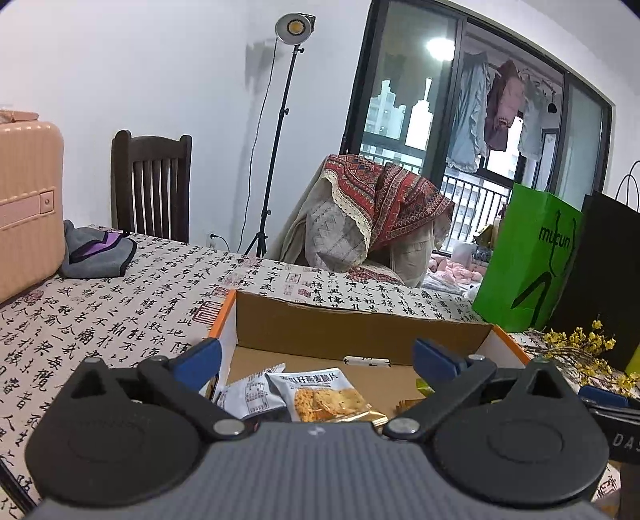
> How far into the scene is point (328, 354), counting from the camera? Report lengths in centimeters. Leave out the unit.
32.9
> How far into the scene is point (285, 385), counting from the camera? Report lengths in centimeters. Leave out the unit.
20.4
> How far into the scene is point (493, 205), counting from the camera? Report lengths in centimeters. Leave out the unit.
328.6
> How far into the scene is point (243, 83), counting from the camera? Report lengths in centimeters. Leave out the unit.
136.2
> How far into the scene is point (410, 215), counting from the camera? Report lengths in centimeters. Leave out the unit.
102.2
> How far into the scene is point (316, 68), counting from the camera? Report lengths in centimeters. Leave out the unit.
143.9
